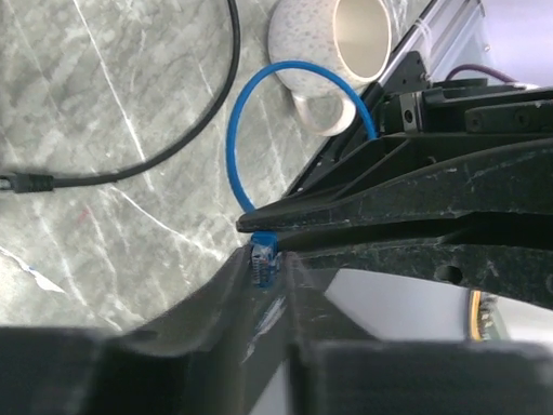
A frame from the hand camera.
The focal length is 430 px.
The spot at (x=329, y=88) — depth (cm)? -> about 35.8 cm
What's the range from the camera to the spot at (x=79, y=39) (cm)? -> about 28.7 cm
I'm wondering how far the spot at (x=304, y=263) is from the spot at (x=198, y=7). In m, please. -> about 0.265 m
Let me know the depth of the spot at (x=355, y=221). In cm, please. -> about 15.2 cm
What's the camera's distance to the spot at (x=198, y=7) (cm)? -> about 34.0 cm
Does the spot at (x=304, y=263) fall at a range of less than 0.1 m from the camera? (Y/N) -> N
